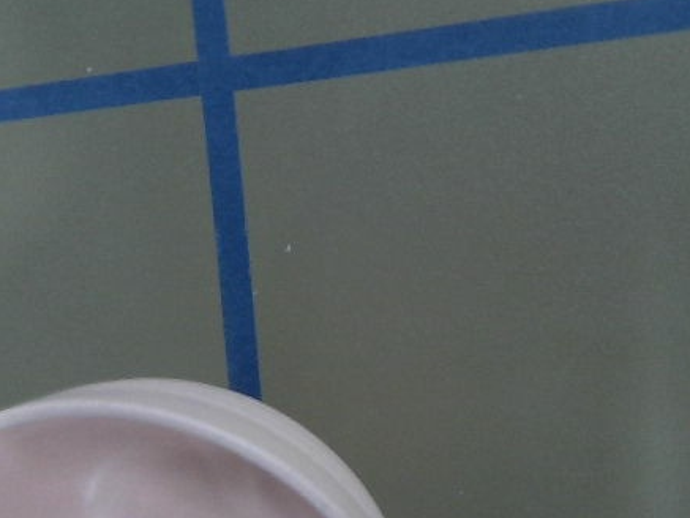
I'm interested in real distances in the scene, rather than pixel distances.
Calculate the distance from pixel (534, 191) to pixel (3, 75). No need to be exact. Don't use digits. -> Sixteen centimetres.
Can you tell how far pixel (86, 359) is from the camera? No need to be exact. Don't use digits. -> Twenty-three centimetres.
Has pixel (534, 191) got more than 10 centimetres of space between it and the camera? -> Yes.
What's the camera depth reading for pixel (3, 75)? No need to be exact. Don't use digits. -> Twenty-three centimetres.
